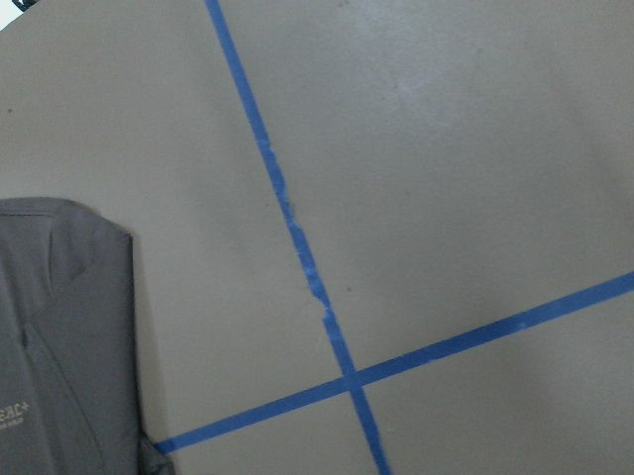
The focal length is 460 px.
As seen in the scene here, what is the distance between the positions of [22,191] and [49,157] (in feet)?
0.134

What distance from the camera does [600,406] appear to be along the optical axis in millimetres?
265

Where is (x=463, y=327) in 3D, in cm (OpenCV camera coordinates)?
(9.1, 5.8, 28.9)

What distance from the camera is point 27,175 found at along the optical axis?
405 millimetres

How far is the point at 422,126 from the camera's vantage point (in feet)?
0.997

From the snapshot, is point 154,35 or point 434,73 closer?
point 434,73

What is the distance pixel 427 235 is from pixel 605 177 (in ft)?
0.355

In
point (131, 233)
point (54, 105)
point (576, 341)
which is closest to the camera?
point (576, 341)

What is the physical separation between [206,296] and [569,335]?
244 millimetres

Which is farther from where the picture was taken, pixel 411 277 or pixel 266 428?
pixel 266 428

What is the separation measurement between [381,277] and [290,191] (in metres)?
0.089

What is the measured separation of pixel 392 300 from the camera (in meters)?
0.303

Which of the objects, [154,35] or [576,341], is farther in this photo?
[154,35]

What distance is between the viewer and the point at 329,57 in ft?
1.071

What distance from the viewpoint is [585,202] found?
273 mm

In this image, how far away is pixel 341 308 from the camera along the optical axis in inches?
12.32

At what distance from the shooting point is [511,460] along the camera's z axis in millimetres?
276

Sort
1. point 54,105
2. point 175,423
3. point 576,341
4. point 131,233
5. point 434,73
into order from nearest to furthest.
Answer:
point 576,341, point 434,73, point 175,423, point 131,233, point 54,105

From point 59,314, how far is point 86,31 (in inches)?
9.56

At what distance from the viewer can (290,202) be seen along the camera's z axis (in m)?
0.329

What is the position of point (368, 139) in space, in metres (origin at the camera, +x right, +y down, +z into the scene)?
(0.034, -0.067, 0.314)

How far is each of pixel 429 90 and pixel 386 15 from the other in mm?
63

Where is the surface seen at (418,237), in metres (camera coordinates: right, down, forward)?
(0.066, 0.001, 0.300)
